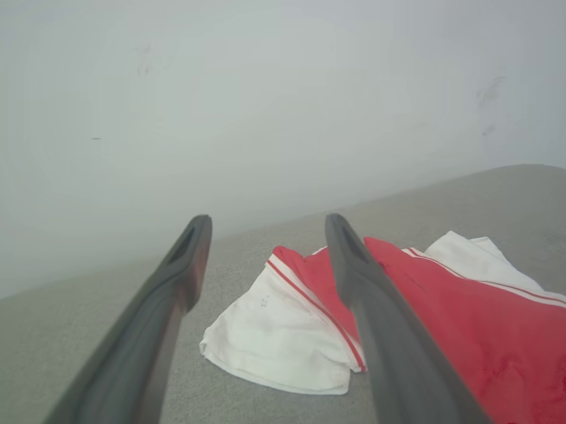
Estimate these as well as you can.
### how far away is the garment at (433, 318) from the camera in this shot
approximately 0.221 m

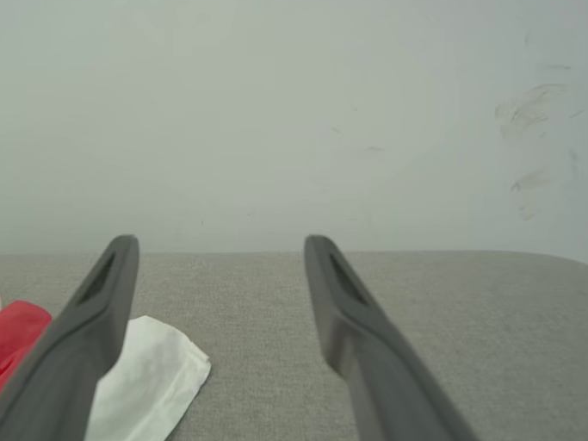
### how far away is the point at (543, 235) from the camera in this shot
approximately 0.647 m

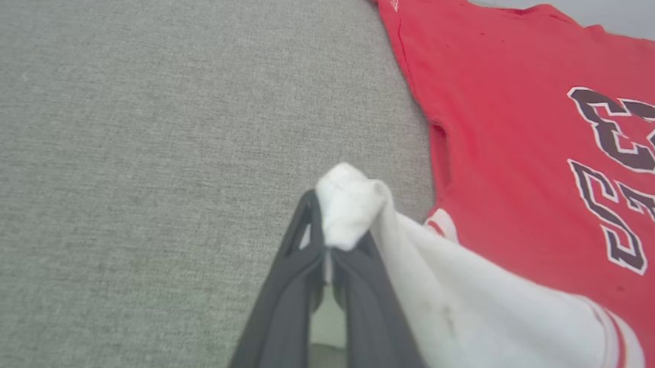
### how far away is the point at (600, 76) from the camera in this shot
approximately 0.300 m

